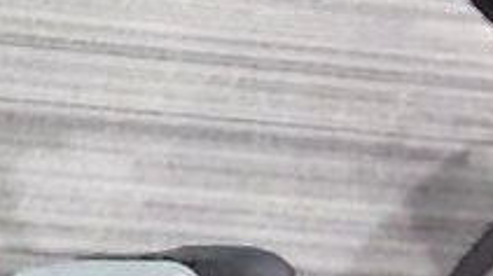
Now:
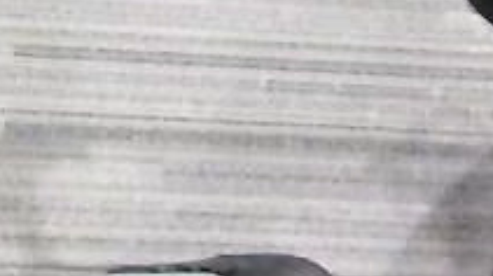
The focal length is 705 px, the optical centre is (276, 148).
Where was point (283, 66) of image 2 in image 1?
[255, 65]
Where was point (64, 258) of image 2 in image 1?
[32, 244]
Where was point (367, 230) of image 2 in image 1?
[331, 227]
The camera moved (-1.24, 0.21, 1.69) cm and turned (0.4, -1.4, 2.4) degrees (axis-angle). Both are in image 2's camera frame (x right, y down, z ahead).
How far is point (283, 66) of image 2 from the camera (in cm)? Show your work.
Match in image 1: (255, 65)
Lens distortion: small
With the camera's turn undone = (255, 65) rotated by (-0.4, 1.4, -2.4) degrees = (269, 71)
Parallax in x = 269 − 283 = -14 px
Pixels from centre = 269 − 276 = -7 px
Depth = (focal length × move right − pixels from centre × move ahead) / parallax = (705 × (-1.24) − (-7) × 1.69) / (-14) = (-874.2 − (-11.83)) / (-14) = -862.37 / (-14) = 61.6 cm
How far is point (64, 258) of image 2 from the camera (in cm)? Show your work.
Match in image 1: (32, 244)
Lens distortion: small
With the camera's turn undone = (32, 244) rotated by (-0.4, 1.4, -2.4) degrees = (55, 258)
Parallax in x = 55 − 64 = -9 px, too small to triangulate
Estimated depth ≈ 57.2 cm
